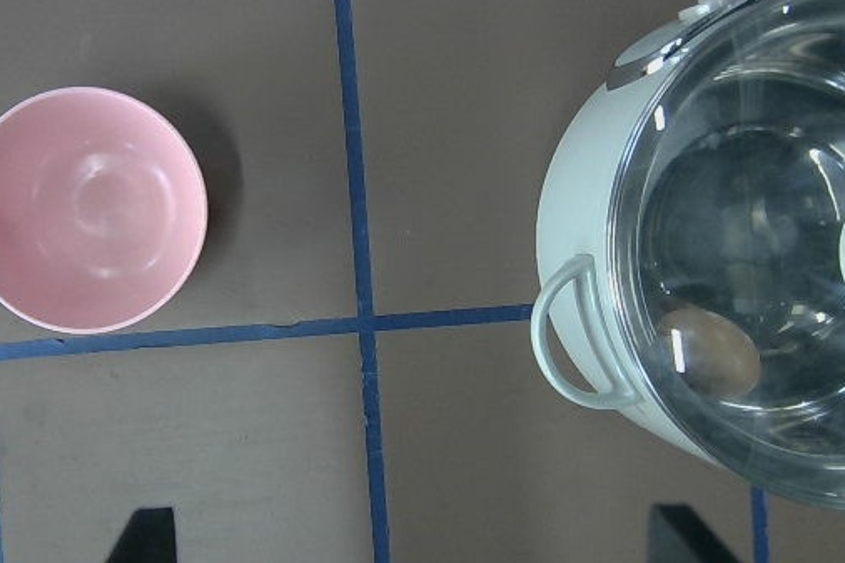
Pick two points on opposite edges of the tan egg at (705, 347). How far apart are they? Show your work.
Physical size ≈ 5.8 cm
Edges: (671, 313), (748, 390)
Apparent size = √((748 - 671)² + (390 - 313)²) = 109 px
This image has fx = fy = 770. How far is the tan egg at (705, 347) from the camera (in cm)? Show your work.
Depth = focal length × physical size / apparent size = 770 × 5.8 / 109 = 41.0 cm
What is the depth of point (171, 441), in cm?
47.9
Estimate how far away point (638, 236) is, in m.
0.36
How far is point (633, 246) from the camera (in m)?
0.36
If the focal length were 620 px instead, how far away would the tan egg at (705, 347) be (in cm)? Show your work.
Depth = focal length × physical size / apparent size = 620 × 5.8 / 109 = 33.0 cm
